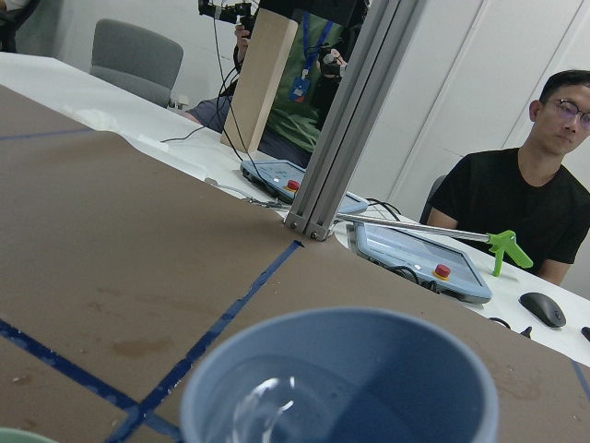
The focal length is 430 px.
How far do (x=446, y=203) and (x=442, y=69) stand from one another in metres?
1.12

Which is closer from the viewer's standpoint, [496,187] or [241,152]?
[241,152]

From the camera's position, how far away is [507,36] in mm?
2137

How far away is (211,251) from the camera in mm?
480

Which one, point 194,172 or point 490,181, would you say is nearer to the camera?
point 194,172

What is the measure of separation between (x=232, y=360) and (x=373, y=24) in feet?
1.44

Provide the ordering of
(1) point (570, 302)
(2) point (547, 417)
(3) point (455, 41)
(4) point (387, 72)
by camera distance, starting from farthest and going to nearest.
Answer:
1. (3) point (455, 41)
2. (1) point (570, 302)
3. (4) point (387, 72)
4. (2) point (547, 417)

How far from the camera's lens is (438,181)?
157.7cm

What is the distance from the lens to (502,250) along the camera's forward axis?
107.3 centimetres

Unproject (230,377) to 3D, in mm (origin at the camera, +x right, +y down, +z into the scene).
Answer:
(-34, 80, 218)

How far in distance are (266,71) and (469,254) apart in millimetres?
762

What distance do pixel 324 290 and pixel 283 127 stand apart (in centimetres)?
114.8

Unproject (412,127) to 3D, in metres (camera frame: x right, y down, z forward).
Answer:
(0.646, -0.512, 2.368)

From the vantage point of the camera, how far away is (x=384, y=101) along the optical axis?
0.53 metres

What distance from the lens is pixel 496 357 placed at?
503 mm

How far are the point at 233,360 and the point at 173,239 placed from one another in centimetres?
27.5

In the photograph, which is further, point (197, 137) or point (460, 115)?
point (460, 115)

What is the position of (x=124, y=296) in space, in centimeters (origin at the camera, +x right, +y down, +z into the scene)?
(-14.5, 6.5, 36.0)

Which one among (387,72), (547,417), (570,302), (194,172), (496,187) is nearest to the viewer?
(547,417)

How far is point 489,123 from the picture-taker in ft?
7.44

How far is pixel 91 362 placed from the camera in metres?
0.29

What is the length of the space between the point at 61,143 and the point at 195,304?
0.37 metres

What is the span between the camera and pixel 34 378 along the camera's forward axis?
0.26 m
